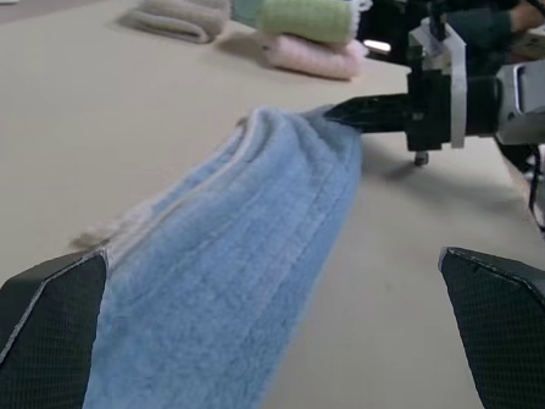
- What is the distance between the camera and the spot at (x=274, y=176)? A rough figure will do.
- I'd say 0.33 meters.
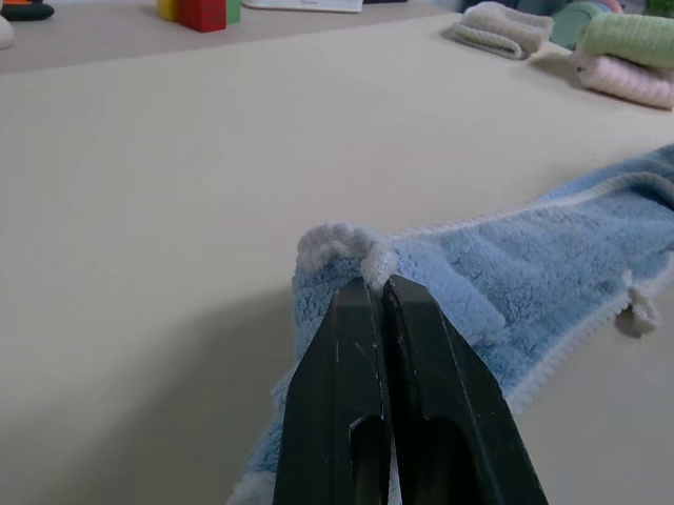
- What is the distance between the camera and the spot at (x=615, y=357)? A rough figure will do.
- I'd say 0.18 meters.
